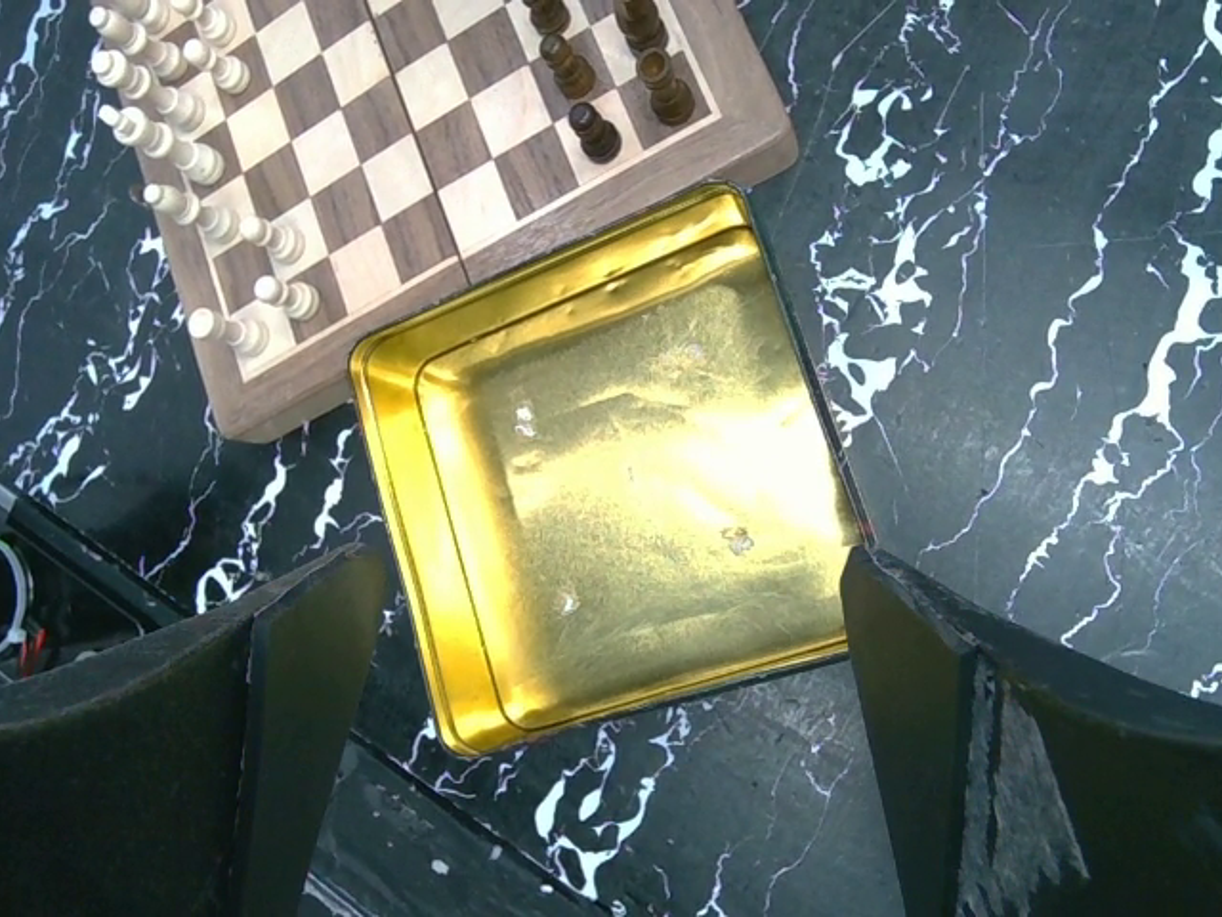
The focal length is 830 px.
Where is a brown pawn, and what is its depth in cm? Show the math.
Location: (600, 138)
Edge pixels: (570, 111), (615, 156)
Size in the image = sqrt((615 - 570)^2 + (156 - 111)^2) = 64 px
Actual size: about 2.6 cm
Distance from the camera = focal length * actual size / size in the image = 830 * 2.6 / 64 = 33.7 cm
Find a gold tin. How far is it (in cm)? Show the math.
Location: (617, 507)
Edge pixels: (544, 256), (667, 700)
Size in the image = sqrt((667 - 544)^2 + (700 - 256)^2) = 461 px
Actual size: about 17.8 cm
Distance from the camera = focal length * actual size / size in the image = 830 * 17.8 / 461 = 32.0 cm
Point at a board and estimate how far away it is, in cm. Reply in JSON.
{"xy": [398, 148], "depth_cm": 36.2}
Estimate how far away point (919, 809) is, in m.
0.109
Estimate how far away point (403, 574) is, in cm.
31.2
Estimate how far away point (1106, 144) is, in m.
0.301
